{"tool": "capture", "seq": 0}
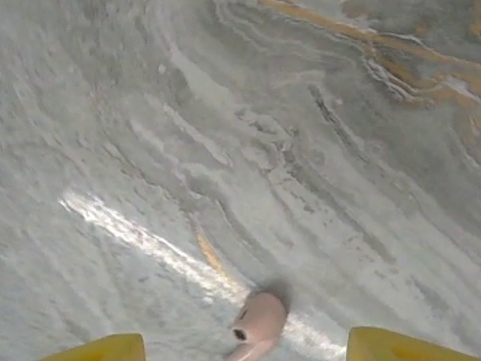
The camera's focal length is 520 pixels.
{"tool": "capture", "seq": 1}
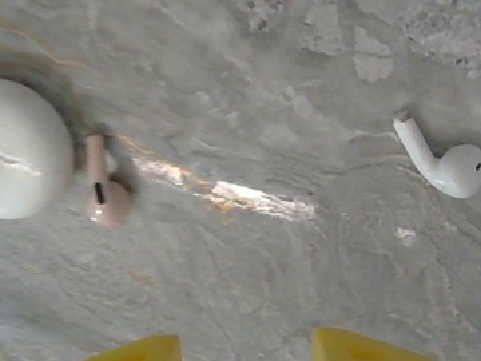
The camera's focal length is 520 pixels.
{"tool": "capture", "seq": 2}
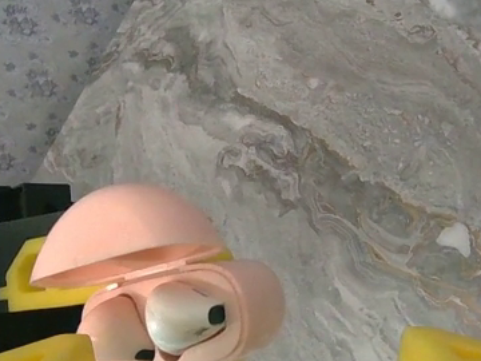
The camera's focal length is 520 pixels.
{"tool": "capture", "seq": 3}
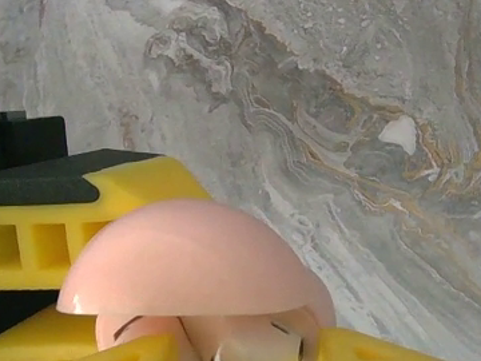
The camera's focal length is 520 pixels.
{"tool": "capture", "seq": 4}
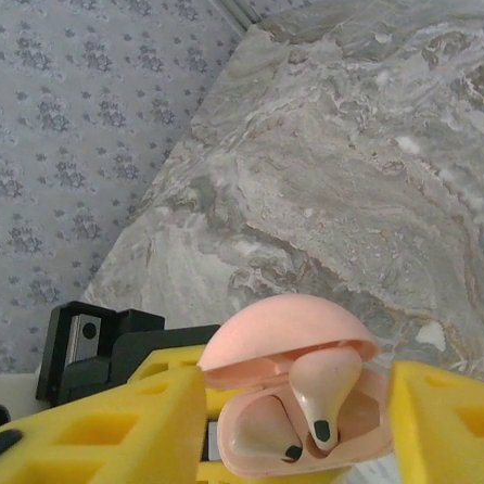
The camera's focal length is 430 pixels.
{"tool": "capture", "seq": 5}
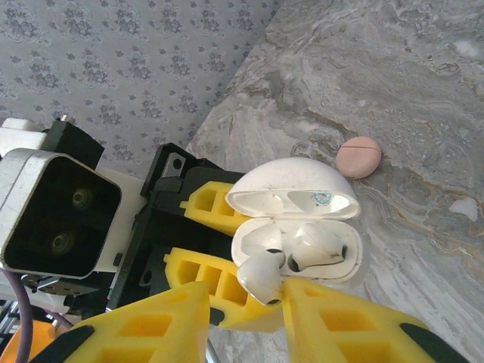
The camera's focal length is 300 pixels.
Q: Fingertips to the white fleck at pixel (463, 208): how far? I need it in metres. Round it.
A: 0.24
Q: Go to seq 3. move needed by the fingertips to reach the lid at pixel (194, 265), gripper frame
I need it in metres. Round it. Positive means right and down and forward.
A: [-0.01, -0.02, 0.00]
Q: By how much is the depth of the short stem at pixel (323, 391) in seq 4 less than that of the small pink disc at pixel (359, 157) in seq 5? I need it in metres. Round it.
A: 0.23
